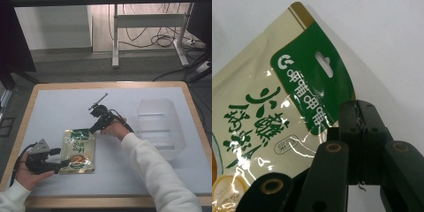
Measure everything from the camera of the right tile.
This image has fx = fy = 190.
Q: How far away from the viewer does the pouch at (253, 115) sit (millimeters)?
A: 145mm or so.
Q: How far away from the viewer does the spot at pixel (359, 195) sit (millimeters)?
A: 114mm or so.
Q: How far away from the viewer does the spot at pixel (269, 9) sit (millimeters)?
A: 173mm or so.
